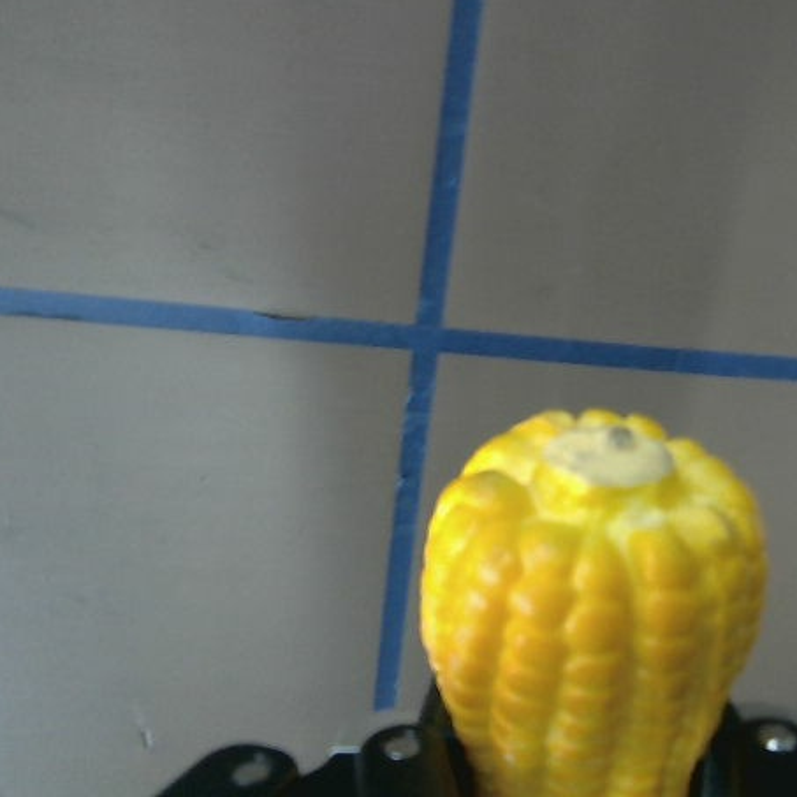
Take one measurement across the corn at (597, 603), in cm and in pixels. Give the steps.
Physical size ≈ 4.7 cm
Edges: (421, 603), (760, 603)
Size in pixels = 760 − 421 = 339 px
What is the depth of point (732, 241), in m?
0.289
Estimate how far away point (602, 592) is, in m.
0.100
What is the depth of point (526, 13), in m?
0.253
